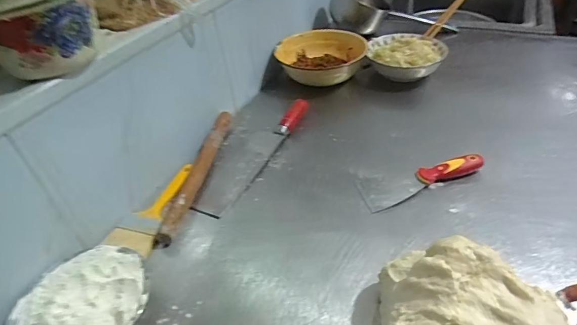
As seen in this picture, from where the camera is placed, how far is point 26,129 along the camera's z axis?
17.83 inches

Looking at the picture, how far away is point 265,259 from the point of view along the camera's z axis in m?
0.537

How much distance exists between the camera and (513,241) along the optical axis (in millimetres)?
516

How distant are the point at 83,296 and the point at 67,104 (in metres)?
0.241

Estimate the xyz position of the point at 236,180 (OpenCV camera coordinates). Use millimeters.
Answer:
(-87, 30, 656)

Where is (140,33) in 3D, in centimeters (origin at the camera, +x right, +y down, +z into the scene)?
(-21.9, -19.2, 57.4)

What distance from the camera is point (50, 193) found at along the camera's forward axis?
0.504m

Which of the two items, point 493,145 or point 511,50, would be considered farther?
point 511,50

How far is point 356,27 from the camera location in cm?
103.5

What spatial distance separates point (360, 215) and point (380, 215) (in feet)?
0.097

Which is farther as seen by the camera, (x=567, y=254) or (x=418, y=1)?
(x=418, y=1)

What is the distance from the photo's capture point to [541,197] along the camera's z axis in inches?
22.56

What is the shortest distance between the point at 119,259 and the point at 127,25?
339 millimetres

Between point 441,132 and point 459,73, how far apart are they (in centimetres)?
23.0

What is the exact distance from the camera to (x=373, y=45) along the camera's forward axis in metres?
0.893

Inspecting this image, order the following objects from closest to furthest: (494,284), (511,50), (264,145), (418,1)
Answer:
1. (494,284)
2. (264,145)
3. (511,50)
4. (418,1)

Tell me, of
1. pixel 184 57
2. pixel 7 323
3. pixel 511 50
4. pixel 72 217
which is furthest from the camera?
pixel 511 50

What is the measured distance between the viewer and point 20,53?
17.08 inches

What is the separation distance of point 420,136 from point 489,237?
247 millimetres

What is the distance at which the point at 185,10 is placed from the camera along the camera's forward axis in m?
0.620

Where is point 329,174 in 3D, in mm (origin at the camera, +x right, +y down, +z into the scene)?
(68, 20, 646)

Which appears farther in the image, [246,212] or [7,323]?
[246,212]

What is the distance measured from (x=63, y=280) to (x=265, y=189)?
0.295m
